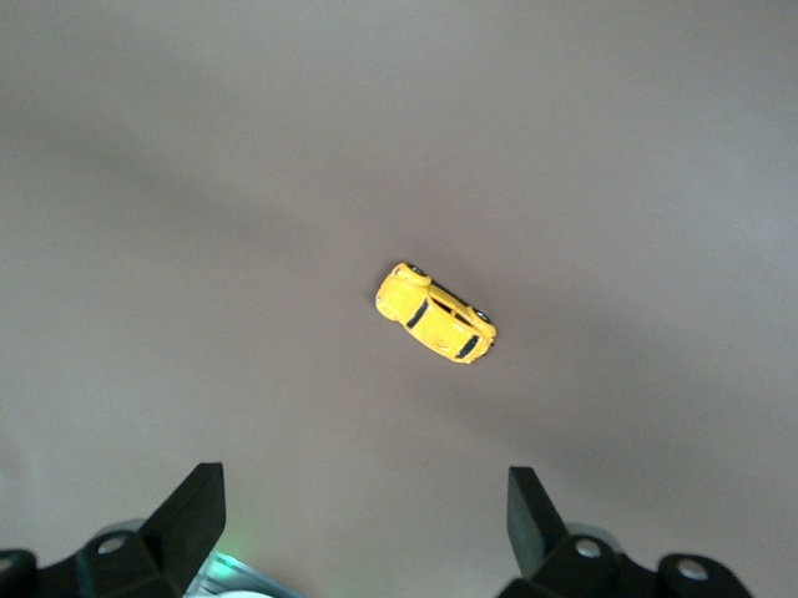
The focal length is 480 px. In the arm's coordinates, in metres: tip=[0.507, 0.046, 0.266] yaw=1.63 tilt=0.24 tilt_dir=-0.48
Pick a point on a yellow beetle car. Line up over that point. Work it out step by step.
Yellow beetle car: pixel (412, 299)
Spot straight below the gripper: (422, 278)
Gap right in the image ≈ -0.008 m
Gap up in the image ≈ -0.015 m
Image right, in the arm's axes = (cos(yaw), sin(yaw)) = (cos(1.63), sin(1.63)) = (-0.059, 0.998)
Image up, in the arm's axes = (-sin(yaw), cos(yaw)) = (-0.998, -0.059)
Move = gap right × image right + gap up × image up = -0.008 × (-0.059, 0.998) + (-0.015) × (-0.998, -0.059) = (0.015, -0.007) m
Goal = tip + move = (0.507, 0.046) + (0.015, -0.007) = (0.522, 0.039) m
Length of the move = √(0.015² + (-0.007)²) = 0.017 m
Lined up before moving (within 0.02 m)? 0.017 < 0.02, so yes
